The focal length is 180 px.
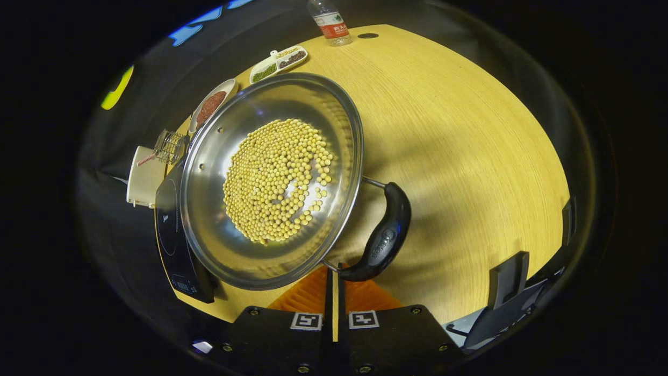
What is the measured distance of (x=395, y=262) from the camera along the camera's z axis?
14.5 centimetres

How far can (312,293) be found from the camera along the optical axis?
0.289ft

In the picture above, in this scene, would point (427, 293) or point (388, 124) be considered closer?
point (427, 293)

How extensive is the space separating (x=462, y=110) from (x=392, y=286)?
0.852 ft

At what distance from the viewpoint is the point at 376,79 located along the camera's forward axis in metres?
0.217

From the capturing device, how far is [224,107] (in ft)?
0.655

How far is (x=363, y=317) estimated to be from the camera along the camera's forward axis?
5.8cm

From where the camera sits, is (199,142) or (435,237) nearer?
(435,237)

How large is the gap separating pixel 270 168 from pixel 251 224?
0.085 meters

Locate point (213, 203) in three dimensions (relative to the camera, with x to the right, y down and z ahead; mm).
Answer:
(-187, 25, 218)

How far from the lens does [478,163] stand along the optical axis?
14.1 centimetres

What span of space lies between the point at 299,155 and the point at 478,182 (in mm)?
207

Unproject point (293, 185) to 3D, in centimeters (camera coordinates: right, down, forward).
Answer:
(-4.6, -0.4, 18.8)

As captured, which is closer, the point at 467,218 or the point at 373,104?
the point at 467,218

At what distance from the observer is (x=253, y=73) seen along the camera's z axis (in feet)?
1.064

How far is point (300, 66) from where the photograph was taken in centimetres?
28.7

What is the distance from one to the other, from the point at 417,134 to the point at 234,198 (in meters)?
0.256
